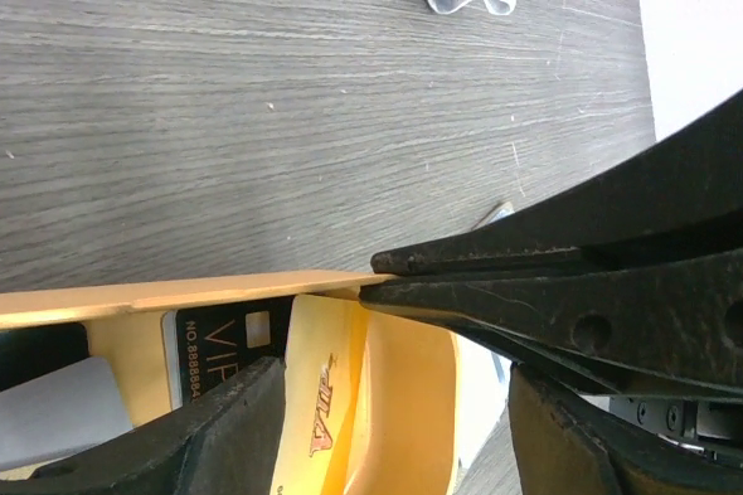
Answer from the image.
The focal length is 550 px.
Measured from the fingertips, the black credit card at (221, 336) is 5 cm away.
